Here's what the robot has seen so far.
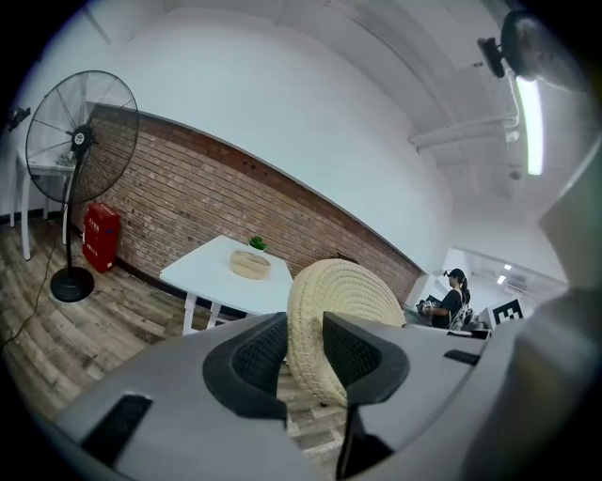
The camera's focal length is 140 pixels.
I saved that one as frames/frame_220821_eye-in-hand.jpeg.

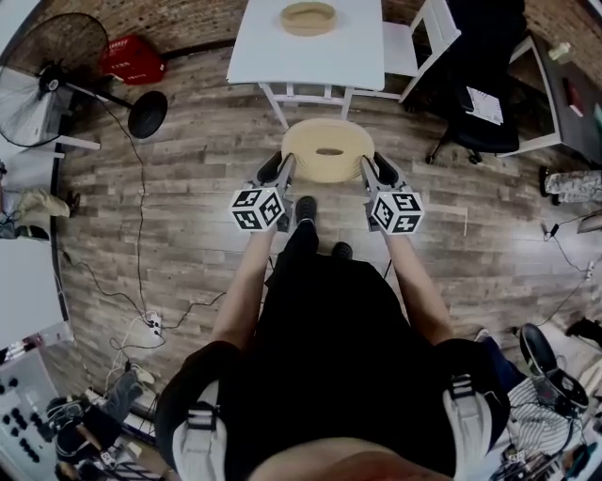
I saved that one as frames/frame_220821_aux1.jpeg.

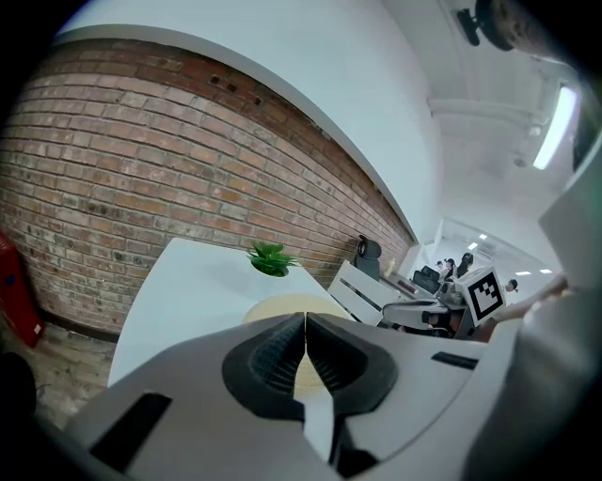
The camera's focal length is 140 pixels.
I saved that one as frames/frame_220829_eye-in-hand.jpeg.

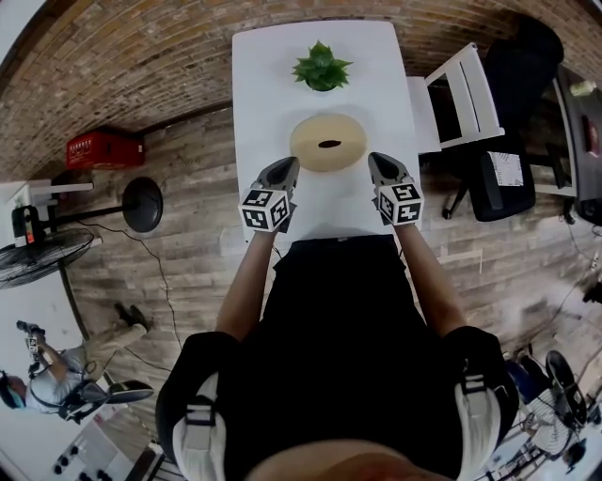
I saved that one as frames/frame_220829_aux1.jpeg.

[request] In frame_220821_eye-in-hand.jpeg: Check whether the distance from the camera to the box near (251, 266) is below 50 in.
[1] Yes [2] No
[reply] [1] Yes
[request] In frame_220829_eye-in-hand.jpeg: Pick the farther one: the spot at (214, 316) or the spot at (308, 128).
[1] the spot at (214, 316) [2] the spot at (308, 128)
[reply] [2] the spot at (308, 128)
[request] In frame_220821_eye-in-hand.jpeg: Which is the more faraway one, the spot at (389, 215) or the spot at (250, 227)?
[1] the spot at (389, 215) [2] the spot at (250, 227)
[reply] [1] the spot at (389, 215)
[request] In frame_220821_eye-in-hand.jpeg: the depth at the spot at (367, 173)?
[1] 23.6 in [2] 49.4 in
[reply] [2] 49.4 in
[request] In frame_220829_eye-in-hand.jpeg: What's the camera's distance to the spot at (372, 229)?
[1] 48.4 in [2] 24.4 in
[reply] [1] 48.4 in
